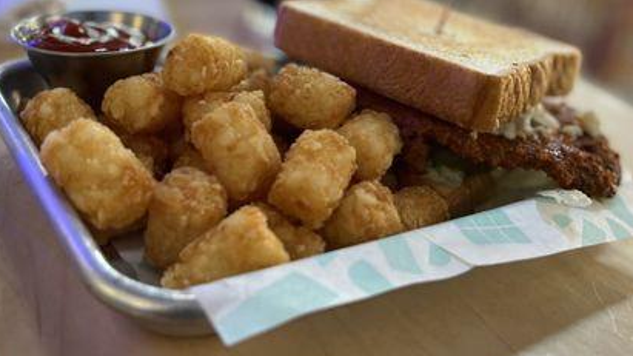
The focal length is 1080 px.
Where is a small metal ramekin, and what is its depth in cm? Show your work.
Position in the image: (94, 63)
Endpoints: (30, 59), (171, 40)
Apparent span = √((171 − 30)² + (59 − 40)²) = 142 px
Actual span ≈ 6.4 cm
Distance from the camera = focal length × actual span / apparent span = 1080 × 6.4 / 142 = 48.7 cm
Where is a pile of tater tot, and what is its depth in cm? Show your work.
Position in the image: (231, 164)
Endpoints: (31, 136), (472, 188)
Apparent span = √((472 − 31)² + (188 − 136)²) = 444 px
Actual span ≈ 17.5 cm
Distance from the camera = focal length × actual span / apparent span = 1080 × 17.5 / 444 = 42.6 cm
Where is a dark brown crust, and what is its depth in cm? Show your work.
Position in the image: (524, 154)
Endpoints: (358, 102), (619, 173)
Apparent span = √((619 − 358)² + (173 − 102)²) = 270 px
Actual span ≈ 11.9 cm
Distance from the camera = focal length × actual span / apparent span = 1080 × 11.9 / 270 = 47.6 cm
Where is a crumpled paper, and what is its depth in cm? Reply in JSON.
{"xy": [425, 258], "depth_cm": 40.1}
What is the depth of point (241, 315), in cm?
36.0
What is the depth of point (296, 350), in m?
0.39
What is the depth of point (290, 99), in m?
0.46
